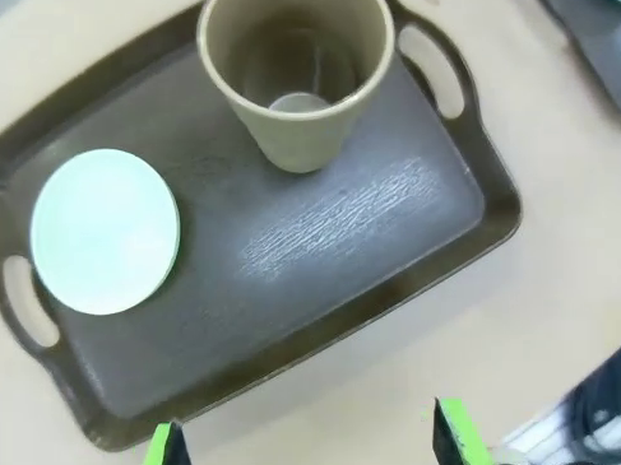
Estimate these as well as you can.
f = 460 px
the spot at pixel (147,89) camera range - 342 millimeters
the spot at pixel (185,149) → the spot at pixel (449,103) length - 224 millimeters
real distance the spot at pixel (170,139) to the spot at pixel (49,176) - 106 millimeters
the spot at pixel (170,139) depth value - 343 millimeters
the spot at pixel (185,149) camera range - 344 millimeters
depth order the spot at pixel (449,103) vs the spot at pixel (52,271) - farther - The spot at pixel (449,103)
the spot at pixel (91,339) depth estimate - 326 millimeters
